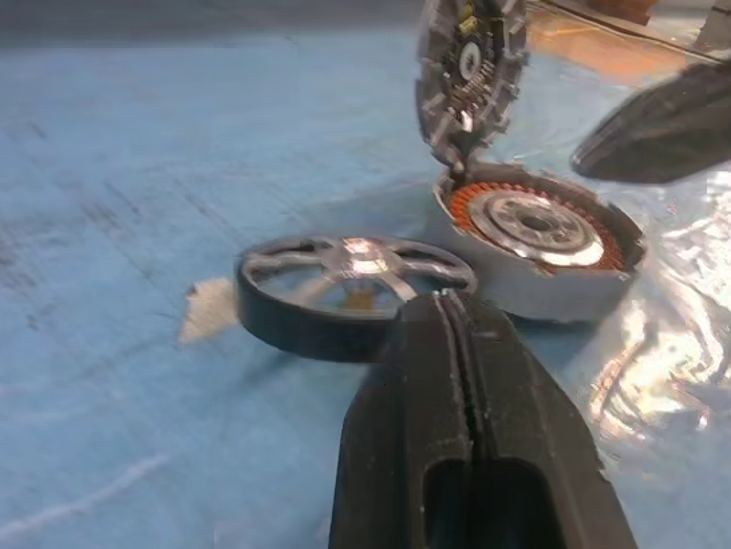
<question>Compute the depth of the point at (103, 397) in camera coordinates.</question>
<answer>approximately 15.3 cm</answer>
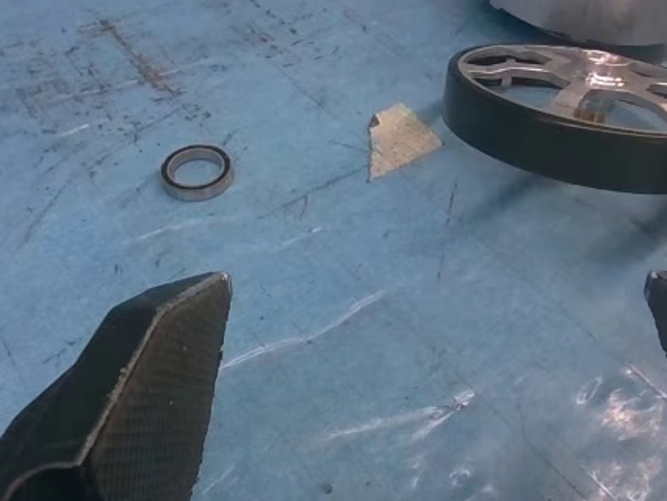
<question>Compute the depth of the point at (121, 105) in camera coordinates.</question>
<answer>approximately 20.5 cm</answer>
